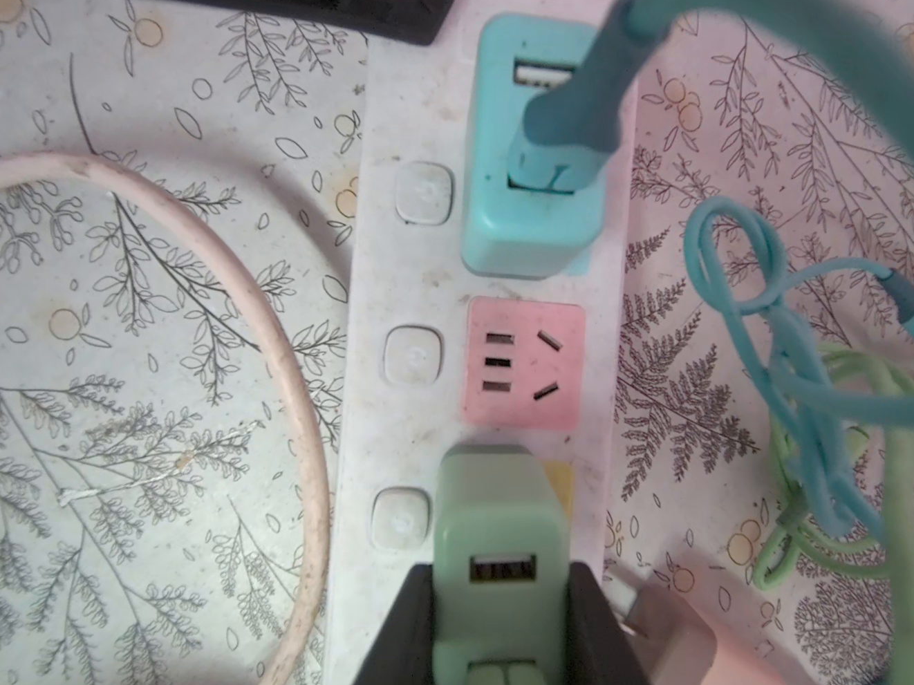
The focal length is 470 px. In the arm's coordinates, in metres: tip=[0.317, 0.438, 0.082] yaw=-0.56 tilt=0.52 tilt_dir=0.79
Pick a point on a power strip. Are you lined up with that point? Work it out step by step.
Power strip: pixel (428, 378)
Going straight down, the gripper lands at: (495, 594)
Error right in the image ≈ -0.015 m
Error up in the image ≈ 0.039 m
Image right, in the arm's axes = (cos(yaw), sin(yaw)) = (cos(-0.56), sin(-0.56)) = (0.847, -0.531)
Image up, in the arm's axes = (-sin(yaw), cos(yaw)) = (0.531, 0.847)
Move = error right × image right + error up × image up = -0.015 × (0.847, -0.531) + 0.039 × (0.531, 0.847) = (0.008, 0.041) m
Goal = tip + move = (0.317, 0.438) + (0.008, 0.041) = (0.325, 0.479) m
Length of the move = √(0.008² + 0.041²) = 0.042 m
Lined up (within 0.02 m)? 0.042 ≥ 0.02, so no
